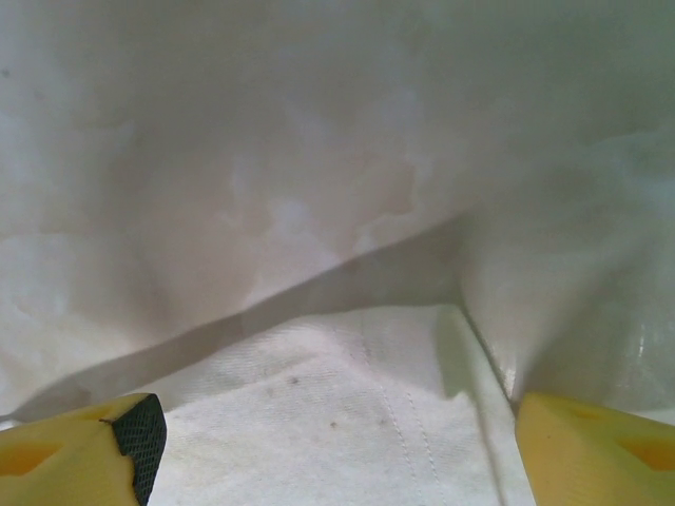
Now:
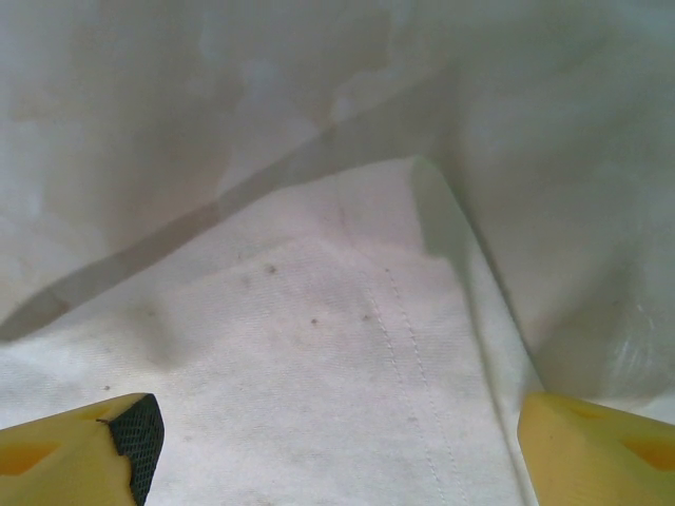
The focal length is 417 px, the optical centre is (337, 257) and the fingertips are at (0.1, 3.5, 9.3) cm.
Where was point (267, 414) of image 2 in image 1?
[283, 499]
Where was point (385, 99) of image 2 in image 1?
[406, 238]
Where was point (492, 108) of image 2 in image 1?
[505, 251]
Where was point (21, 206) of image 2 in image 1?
[46, 306]
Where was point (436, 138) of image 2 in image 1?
[452, 274]
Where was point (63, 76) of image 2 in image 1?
[94, 199]
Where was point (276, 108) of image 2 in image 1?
[302, 238]
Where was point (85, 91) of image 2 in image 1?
[115, 213]
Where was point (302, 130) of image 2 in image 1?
[326, 258]
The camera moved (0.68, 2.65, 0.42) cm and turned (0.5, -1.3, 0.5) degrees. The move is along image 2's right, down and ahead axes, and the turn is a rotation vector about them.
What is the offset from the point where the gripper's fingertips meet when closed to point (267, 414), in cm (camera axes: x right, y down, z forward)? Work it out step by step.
Match in image 1: (283, 499)
Lens distortion: small
Without the rotation = (283, 499) rotated by (-0.5, 1.3, -0.5) degrees = (294, 504)
Disparity in y = 504 - 414 = 90 px
Pixels from centre = 504 - 257 = 247 px
Depth = (focal length * move down - pixels from centre * move ahead) / disparity = (417 * 2.65 - 247 * 0.42) / 90 = (1105.05 - 103.74) / 90 = 1001.31 / 90 = 11.1 cm
Right of the camera = (x - centre x) * depth / focal length = (267 - 337) * 11.1 / 417 = -1.9 cm
Down from the camera = (y - centre y) * depth / focal length = (414 - 257) * 11.1 / 417 = 4.2 cm
From the fingertips = (right, down, depth) - fingertips = (-1.9, 4.2, 11.1) - (0.1, 3.5, 9.3) = (-2.0, 0.7, 1.8) cm
Between the fingers? maybe
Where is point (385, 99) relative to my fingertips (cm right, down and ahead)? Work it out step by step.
Match in image 1: (406, 238)
Lens distortion: small
Without the rotation = (406, 238) rotated by (-0.5, 1.3, -0.5) degrees = (416, 241)
Disparity in y = 241 - 99 = 142 px
Pixels from centre = 241 - 257 = -16 px
Depth = (focal length * move down - pixels from centre * move ahead) / disparity = (417 * 2.65 - (-16) * 0.42) / 142 = (1105.05 - (-6.72)) / 142 = 1111.77 / 142 = 7.8 cm
Right of the camera = (x - centre x) * depth / focal length = (385 - 337) * 7.8 / 417 = 0.9 cm
Down from the camera = (y - centre y) * depth / focal length = (99 - 257) * 7.8 / 417 = -3.0 cm
From the fingertips = (right, down, depth) - fingertips = (0.9, -3.0, 7.8) - (0.1, 3.5, 9.3) = (0.8, -6.5, -1.5) cm
Between the fingers? no
